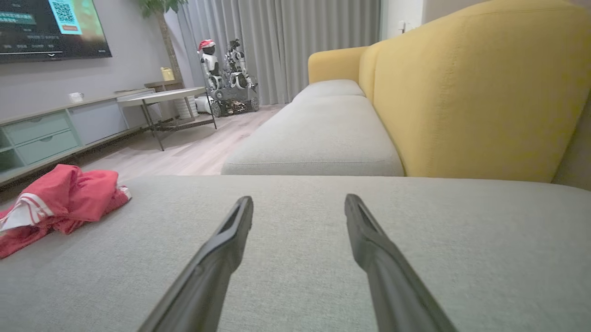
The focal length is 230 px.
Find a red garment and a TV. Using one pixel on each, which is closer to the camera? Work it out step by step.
Red garment: at (70, 196), depth ≈ 37.1 cm
TV: at (50, 28), depth ≈ 178.6 cm
Depths: 37.1 < 178.6
Closer: red garment
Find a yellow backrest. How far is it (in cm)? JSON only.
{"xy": [483, 79], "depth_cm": 43.1}
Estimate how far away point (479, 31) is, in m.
0.41
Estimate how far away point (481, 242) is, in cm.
26.4
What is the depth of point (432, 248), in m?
0.26
